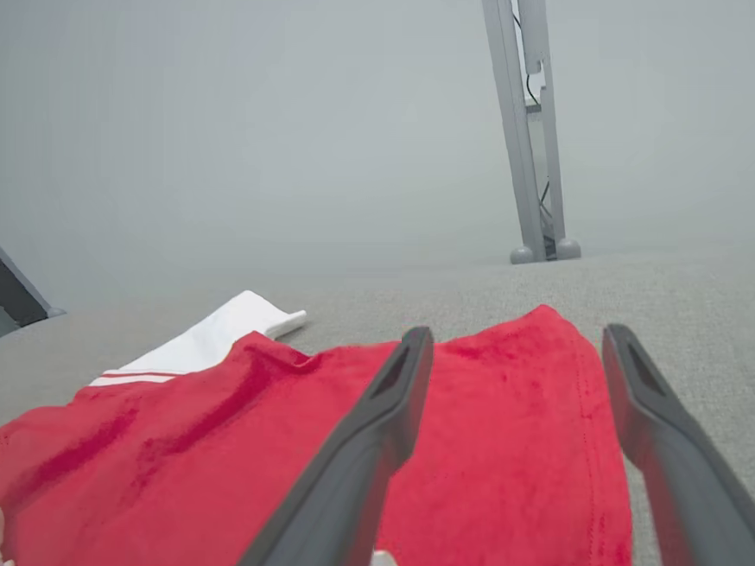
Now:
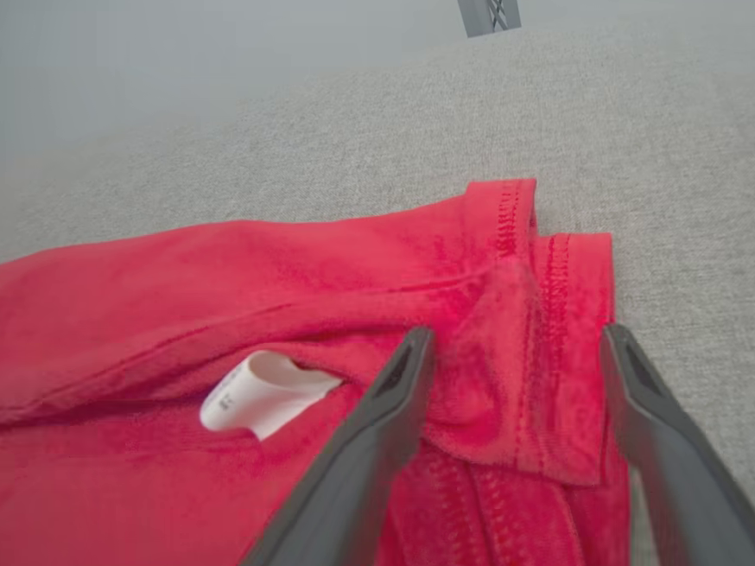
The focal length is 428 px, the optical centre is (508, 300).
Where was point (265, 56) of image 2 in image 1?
[357, 236]
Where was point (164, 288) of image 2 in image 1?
hidden
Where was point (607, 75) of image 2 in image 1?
[655, 327]
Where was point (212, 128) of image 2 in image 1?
[350, 323]
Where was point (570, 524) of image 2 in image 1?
out of view
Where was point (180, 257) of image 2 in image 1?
hidden
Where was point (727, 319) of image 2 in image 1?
hidden
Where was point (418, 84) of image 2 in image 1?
[513, 311]
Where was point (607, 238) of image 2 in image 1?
hidden
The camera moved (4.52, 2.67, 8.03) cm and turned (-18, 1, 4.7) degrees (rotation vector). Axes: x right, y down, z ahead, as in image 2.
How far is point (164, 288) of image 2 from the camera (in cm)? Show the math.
In image 1: hidden, so can't triangulate
Depth ≈ 14.5 cm
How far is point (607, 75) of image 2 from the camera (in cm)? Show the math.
In image 1: (655, 327)
Lens distortion: small
With the camera's turn undone = (655, 327) rotated by (18, -1, -4.7) degrees = (648, 178)
Disparity in y = 178 − 75 = 103 px
Pixels from centre = 178 − 300 = -122 px
Depth = (focal length × move down − pixels from centre × move ahead) / disparity = (428 × 2.67 − (-122) × 8.03) / 103 = (1142.76 − (-979.66)) / 103 = 2122.42 / 103 = 20.6 cm
